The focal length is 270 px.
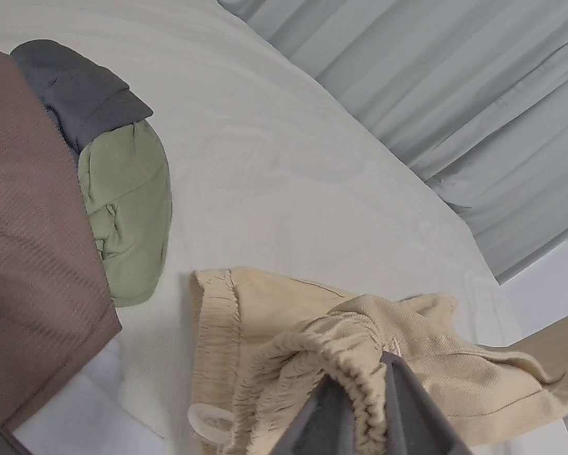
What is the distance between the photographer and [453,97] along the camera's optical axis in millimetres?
953

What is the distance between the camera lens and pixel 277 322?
0.198m

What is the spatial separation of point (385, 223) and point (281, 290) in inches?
15.08

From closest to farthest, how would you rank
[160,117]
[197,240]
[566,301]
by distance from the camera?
[197,240] < [160,117] < [566,301]

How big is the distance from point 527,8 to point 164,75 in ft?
4.312

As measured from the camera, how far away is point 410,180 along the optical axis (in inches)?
40.52

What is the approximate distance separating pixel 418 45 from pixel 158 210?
1.102m

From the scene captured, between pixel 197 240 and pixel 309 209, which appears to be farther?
pixel 309 209

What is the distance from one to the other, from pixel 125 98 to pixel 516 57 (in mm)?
1377

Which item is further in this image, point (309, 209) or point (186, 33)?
point (186, 33)

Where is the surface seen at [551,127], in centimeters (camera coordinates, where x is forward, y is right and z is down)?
(87.1, 131.7, -51.9)

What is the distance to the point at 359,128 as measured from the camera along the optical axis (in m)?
0.992

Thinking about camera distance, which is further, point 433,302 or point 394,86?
point 394,86

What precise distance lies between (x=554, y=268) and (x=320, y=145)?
2.081m

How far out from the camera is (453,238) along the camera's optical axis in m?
0.900

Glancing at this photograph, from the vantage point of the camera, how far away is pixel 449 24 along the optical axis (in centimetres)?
74.0

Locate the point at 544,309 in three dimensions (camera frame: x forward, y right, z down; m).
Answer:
(1.326, 1.840, 0.646)

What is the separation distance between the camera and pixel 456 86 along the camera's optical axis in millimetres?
913

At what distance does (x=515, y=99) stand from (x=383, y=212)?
3.243ft

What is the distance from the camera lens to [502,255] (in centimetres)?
152.8

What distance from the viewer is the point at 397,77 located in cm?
94.2

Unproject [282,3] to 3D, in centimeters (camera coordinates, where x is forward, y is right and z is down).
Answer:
(82.1, -5.7, -80.5)

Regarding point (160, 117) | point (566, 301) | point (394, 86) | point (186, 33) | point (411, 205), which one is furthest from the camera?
point (566, 301)
